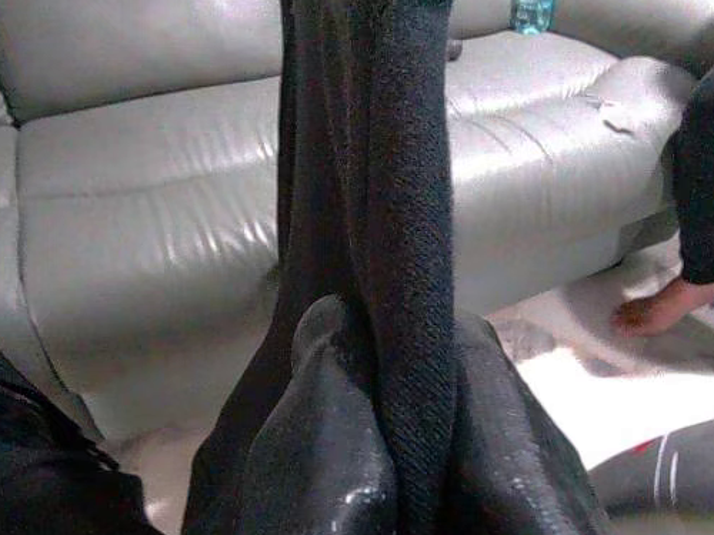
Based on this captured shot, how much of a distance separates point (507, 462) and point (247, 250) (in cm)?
68.6

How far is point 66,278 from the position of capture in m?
0.66

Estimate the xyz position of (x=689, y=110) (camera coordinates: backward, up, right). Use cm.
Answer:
(-92.4, 24.8, 52.5)

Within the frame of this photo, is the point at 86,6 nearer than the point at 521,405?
No

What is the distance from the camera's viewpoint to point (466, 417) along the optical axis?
6.2cm

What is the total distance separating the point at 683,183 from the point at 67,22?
1.04 m

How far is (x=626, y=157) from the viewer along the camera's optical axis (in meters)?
0.94

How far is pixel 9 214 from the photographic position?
2.405 ft

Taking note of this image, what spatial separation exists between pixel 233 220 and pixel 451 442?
70.2 cm

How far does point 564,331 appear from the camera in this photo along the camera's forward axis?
3.959ft

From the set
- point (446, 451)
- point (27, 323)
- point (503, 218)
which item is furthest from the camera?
point (503, 218)

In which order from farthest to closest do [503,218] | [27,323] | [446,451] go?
[503,218]
[27,323]
[446,451]

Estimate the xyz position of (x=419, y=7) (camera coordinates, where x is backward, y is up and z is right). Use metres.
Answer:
(-0.066, 0.029, 0.007)

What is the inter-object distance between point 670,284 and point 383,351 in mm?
1261

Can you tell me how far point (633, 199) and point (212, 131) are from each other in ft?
2.29

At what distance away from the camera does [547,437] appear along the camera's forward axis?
6.0 cm

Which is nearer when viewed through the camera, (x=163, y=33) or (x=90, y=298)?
(x=90, y=298)

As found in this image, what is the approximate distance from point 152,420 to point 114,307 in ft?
0.85

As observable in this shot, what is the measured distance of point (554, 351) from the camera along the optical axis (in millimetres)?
1169

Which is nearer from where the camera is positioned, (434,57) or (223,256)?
(434,57)

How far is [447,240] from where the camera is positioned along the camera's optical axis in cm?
6.3

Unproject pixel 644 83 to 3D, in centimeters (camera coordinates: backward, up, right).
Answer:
(-100.7, 31.6, 49.5)

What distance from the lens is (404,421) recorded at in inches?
2.35
